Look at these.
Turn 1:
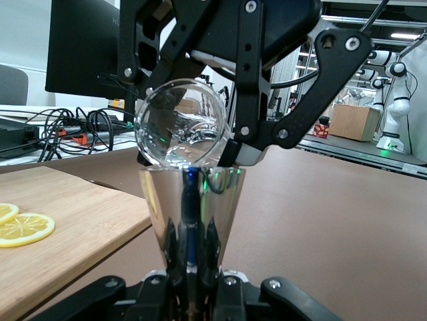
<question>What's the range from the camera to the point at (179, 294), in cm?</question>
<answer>approx. 11 centimeters</answer>
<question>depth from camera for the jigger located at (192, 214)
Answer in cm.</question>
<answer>approx. 10 centimeters</answer>
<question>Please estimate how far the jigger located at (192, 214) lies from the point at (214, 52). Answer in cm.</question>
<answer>approx. 10 centimeters</answer>
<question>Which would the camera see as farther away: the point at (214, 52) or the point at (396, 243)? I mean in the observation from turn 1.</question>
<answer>the point at (396, 243)</answer>
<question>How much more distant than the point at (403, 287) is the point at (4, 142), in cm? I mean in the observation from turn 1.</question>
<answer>approx. 17 centimeters</answer>
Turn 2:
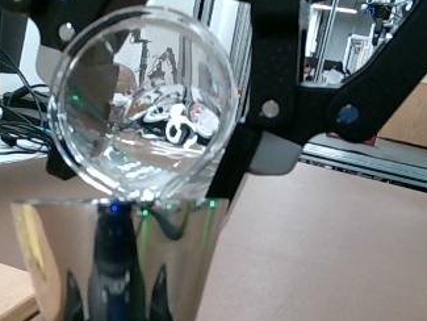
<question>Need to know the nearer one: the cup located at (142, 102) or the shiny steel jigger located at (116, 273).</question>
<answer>the shiny steel jigger</answer>
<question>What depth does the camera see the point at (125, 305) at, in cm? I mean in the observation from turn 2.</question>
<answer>approx. 10 centimeters</answer>
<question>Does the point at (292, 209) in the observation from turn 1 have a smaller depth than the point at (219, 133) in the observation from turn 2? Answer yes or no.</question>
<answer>no</answer>
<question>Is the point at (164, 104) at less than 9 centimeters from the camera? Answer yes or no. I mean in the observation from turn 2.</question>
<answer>no</answer>
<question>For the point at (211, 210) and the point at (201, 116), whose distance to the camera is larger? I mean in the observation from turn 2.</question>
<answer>the point at (201, 116)</answer>
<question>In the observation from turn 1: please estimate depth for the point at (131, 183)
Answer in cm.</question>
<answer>approx. 47 centimeters</answer>
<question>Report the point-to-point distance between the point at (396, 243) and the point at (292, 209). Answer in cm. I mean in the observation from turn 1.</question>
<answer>approx. 18 centimeters</answer>
